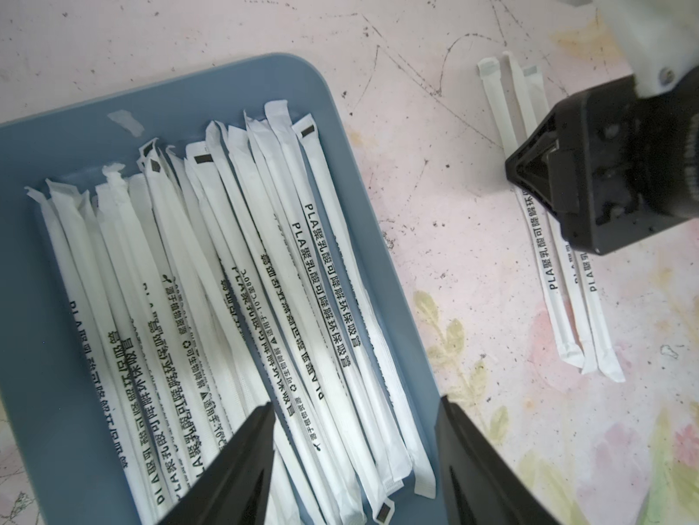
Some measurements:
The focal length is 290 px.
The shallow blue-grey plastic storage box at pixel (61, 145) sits 0.195 meters from the gripper's fingertips.
